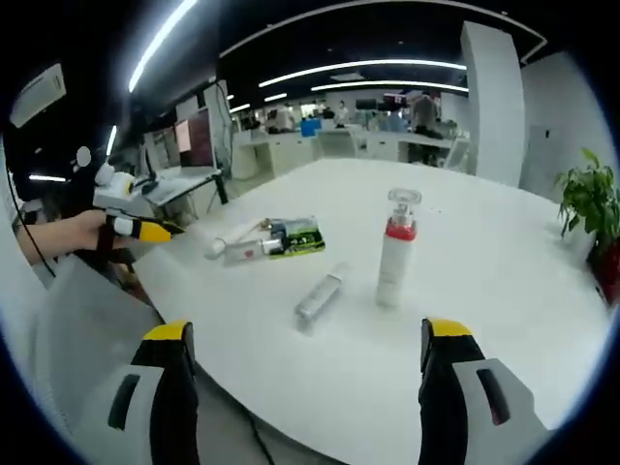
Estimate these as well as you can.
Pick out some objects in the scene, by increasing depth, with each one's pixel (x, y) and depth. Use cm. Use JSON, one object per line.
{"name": "white bottle", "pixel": [400, 233], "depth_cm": 21.7}
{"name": "small silver tube", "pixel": [308, 310], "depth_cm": 26.4}
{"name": "green black packet", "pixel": [298, 236], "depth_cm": 47.2}
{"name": "computer monitor", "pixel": [194, 140], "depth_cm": 65.8}
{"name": "white desk", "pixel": [175, 182], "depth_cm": 66.9}
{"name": "white desk", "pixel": [381, 145], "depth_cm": 214.0}
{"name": "white desk", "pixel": [280, 154], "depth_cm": 295.2}
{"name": "computer monitor", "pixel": [392, 102], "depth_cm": 397.8}
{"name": "computer monitor", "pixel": [361, 104], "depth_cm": 456.4}

